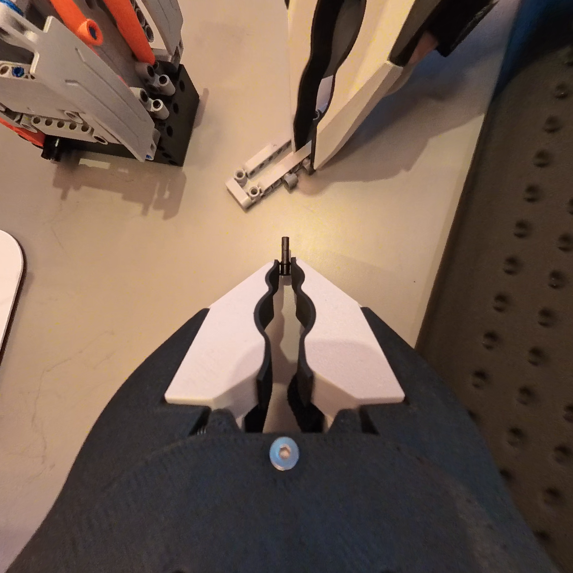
### Give the depth of the point at [273, 532] relative to the camera. Give it in centimetres. Reply in plain English.
The distance between the lens and the point at [273, 532] is 4.0 centimeters.

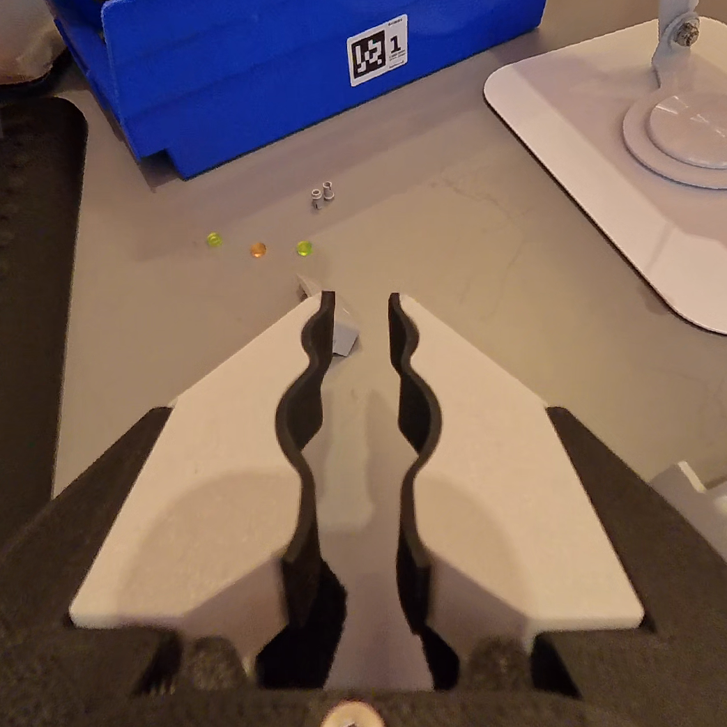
### Give the depth of the point at [438, 42] relative to the camera. Give it in centimetres. Reply in plain English.
The distance between the lens and the point at [438, 42] is 34.4 centimeters.

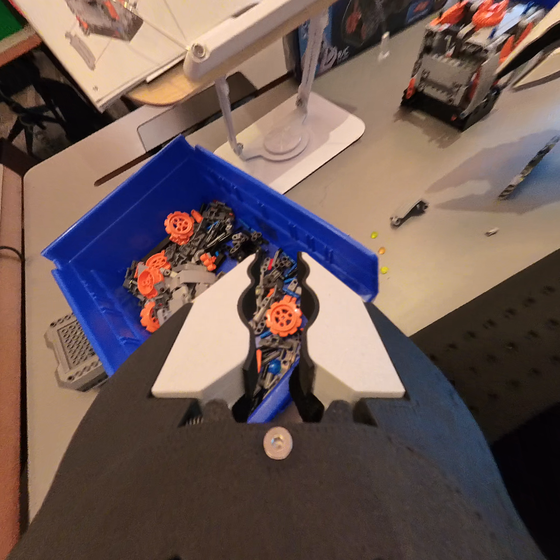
### Give the depth of the point at [47, 443] relative to the camera. Give it in centimetres. Reply in plain English.
The distance between the lens and the point at [47, 443] is 28.4 centimeters.

